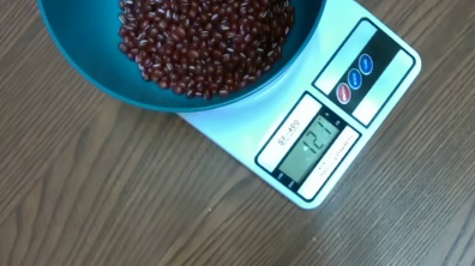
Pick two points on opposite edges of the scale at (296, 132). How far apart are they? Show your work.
Real size ≈ 15.1 cm
Opposite edges: (246, 165), (365, 10)
Size in pixels = √((365 - 246)² + (165 - 10)²) = 195 px
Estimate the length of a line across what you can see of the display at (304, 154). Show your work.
Real size ≈ 5.2 cm
Opposite edges: (288, 176), (329, 122)
Size in pixels = √((329 - 288)² + (176 - 122)²) = 68 px
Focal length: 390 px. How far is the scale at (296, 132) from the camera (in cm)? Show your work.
Distance = focal length × real size / size in pixels = 390 × 15.1 / 195 = 30.2 cm
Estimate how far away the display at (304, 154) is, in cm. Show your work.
Distance = focal length × real size / size in pixels = 390 × 5.2 / 68 = 29.8 cm
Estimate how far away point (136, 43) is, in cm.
26.9
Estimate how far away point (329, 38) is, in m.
0.298
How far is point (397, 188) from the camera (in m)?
0.317
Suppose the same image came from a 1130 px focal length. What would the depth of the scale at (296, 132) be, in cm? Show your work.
Distance = focal length × real size / size in pixels = 1130 × 15.1 / 195 = 87.5 cm
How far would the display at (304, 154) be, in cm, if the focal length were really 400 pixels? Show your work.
Distance = focal length × real size / size in pixels = 400 × 5.2 / 68 = 30.6 cm
